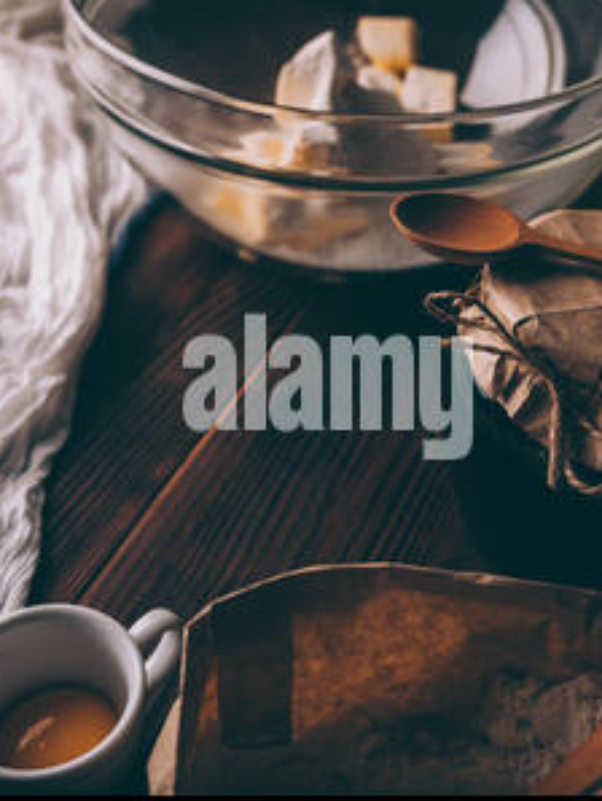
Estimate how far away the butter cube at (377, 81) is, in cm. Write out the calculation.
Endpoints: (357, 74), (401, 86)
Physical span: about 3.6 cm
Apparent span = sqrt((401 - 357)^2 + (86 - 74)^2) = 46 px
Focal length: about 890 px
Distance from the camera = focal length * physical span / apparent span = 890 * 3.6 / 46 = 69.7 cm
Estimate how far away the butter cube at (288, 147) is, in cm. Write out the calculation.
Endpoints: (242, 140), (334, 147)
Physical span: about 5.9 cm
Apparent span = sqrt((334 - 242)^2 + (147 - 140)^2) = 92 px
Distance from the camera = focal length * physical span / apparent span = 890 * 5.9 / 92 = 57.1 cm
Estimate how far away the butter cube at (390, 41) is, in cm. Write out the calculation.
Endpoints: (356, 39), (417, 39)
Physical span: about 5.1 cm
Apparent span = 417 - 356 = 61 px
Distance from the camera = focal length * physical span / apparent span = 890 * 5.1 / 61 = 74.4 cm
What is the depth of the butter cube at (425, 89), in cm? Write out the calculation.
Endpoints: (400, 89), (457, 89)
Physical span: about 4.4 cm
Apparent span = 457 - 400 = 57 px
Distance from the camera = focal length * physical span / apparent span = 890 * 4.4 / 57 = 68.7 cm
